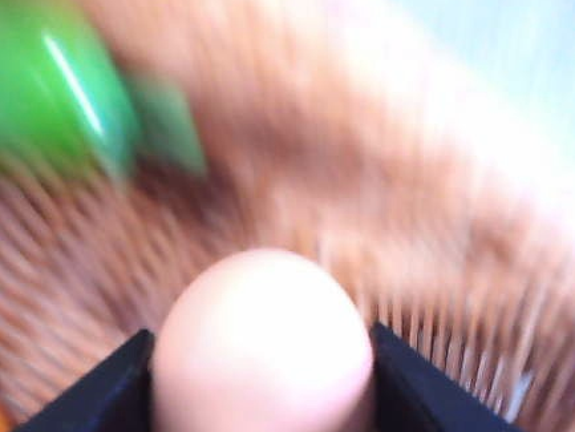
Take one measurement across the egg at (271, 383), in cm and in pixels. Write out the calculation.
Physical span: about 3.8 cm
Endpoints: (153, 383), (372, 383)
Span in the image = 372 - 153 = 219 px
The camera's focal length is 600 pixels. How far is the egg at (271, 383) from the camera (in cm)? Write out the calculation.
Depth = focal length * physical span / span in the image = 600 * 3.8 / 219 = 10.4 cm
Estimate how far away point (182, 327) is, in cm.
10.8
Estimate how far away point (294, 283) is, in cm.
10.9
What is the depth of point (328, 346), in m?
0.103
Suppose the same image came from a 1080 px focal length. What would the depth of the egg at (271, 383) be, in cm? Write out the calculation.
Depth = focal length * physical span / span in the image = 1080 * 3.8 / 219 = 18.7 cm
